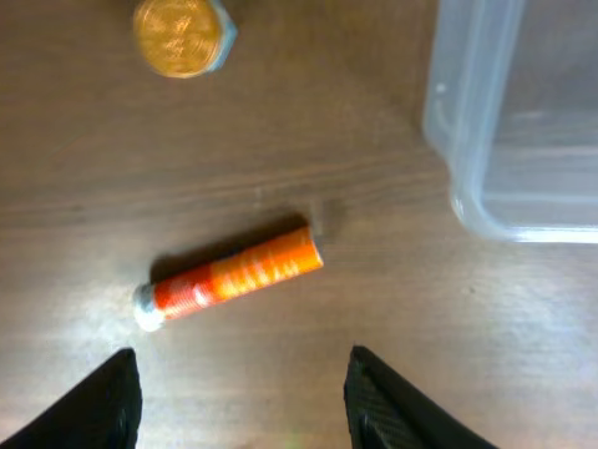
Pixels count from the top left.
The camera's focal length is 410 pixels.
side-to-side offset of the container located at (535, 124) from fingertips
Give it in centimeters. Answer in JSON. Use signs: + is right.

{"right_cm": 16.8}

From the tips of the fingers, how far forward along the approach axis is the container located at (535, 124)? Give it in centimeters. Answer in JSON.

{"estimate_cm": 16.5}

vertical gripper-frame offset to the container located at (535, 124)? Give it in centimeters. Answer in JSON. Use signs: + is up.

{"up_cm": 2.3}

